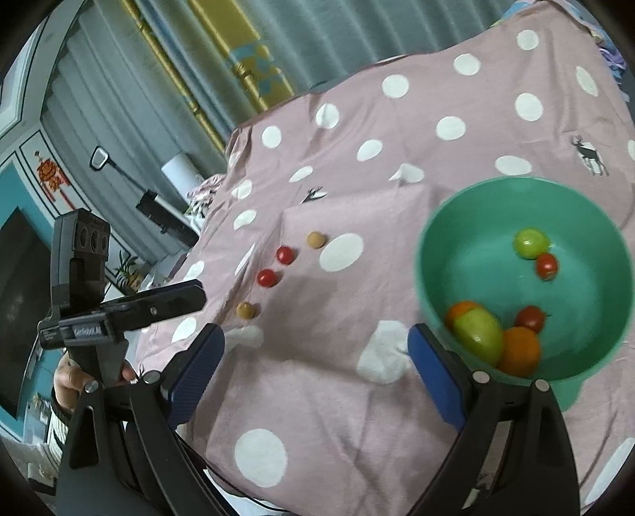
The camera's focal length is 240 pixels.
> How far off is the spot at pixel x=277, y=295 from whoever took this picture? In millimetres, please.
355
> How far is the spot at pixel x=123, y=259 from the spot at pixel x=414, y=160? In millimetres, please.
2696
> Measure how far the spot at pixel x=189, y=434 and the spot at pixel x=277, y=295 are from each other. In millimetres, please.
245
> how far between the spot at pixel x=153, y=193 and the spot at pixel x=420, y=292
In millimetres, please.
1596
